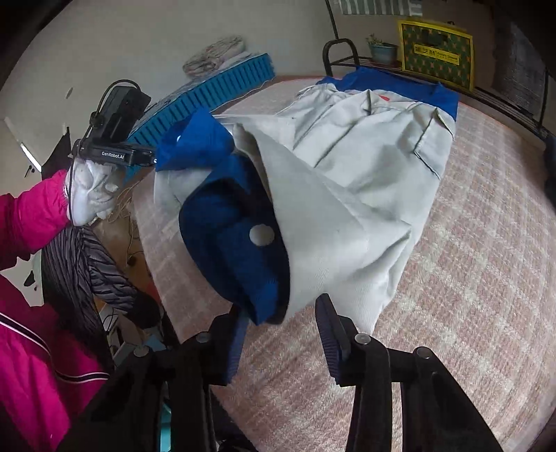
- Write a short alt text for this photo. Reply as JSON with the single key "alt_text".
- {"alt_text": "Dark gripper fingers in front of a white and blue garment on a bed, with a person in bright pink at the left holding another gripper device."}
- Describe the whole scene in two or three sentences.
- A white and blue garment lies partly folded over on a bed with a pinkish patterned cover, and dark gripper fingers reach in from the bottom of the view. At the left, someone in bright pink sleeves and a white glove holds a black gripper device near the cloth. A blue slatted crate, a folded pale cloth and a yellow and dark patterned box are in the background.
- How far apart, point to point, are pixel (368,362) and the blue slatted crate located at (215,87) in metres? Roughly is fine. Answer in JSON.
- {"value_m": 2.10}
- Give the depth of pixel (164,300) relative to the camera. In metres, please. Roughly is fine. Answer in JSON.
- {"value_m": 0.21}
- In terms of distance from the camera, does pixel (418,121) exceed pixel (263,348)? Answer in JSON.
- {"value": true}
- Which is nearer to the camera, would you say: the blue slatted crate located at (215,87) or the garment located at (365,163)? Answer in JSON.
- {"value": "garment"}
